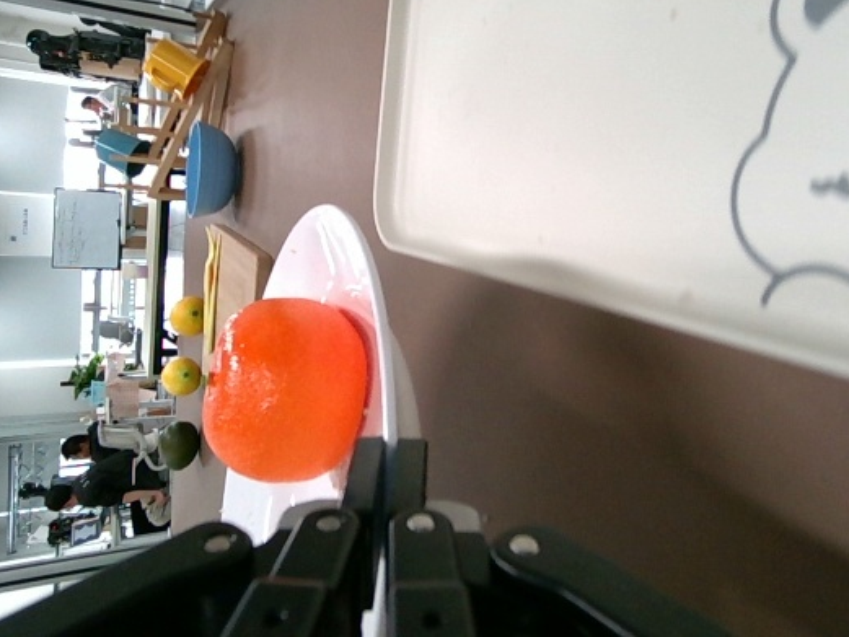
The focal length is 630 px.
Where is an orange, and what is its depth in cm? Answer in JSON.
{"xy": [285, 396], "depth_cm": 22.1}
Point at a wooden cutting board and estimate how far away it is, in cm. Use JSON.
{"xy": [241, 266], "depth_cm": 75.0}
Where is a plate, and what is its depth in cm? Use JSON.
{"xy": [325, 263], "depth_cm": 26.1}
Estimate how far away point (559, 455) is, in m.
0.255
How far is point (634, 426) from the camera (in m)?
0.220
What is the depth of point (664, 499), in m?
0.208
